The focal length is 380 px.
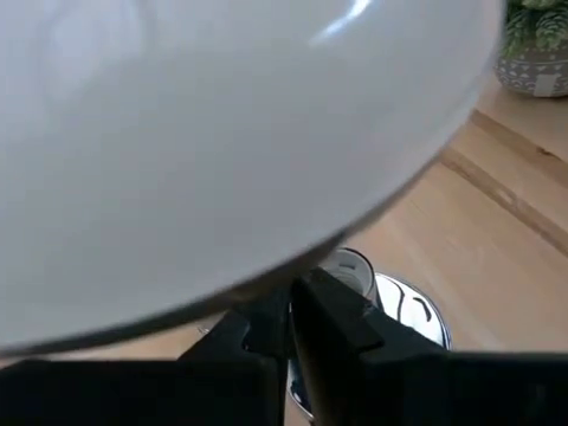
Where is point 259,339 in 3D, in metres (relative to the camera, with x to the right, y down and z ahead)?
(-0.004, 0.021, 0.063)

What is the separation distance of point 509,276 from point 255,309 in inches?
8.65

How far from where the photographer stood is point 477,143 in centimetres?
33.4

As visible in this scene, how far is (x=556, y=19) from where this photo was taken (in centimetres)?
27.6

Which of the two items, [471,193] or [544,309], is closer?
[544,309]

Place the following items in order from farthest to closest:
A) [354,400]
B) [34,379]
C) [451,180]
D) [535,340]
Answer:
[451,180] > [535,340] > [354,400] > [34,379]

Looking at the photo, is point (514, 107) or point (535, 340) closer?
point (535, 340)

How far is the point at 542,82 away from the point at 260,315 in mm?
345

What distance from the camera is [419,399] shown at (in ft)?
0.143

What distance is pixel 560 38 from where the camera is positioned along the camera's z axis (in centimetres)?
27.9

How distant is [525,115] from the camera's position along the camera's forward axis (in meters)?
0.338

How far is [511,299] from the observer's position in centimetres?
23.1

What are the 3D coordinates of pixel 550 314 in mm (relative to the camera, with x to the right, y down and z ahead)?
(144, 55, 218)

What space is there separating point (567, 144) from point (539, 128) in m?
0.029

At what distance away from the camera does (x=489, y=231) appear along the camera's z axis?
269 millimetres

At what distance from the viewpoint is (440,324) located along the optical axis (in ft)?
0.763
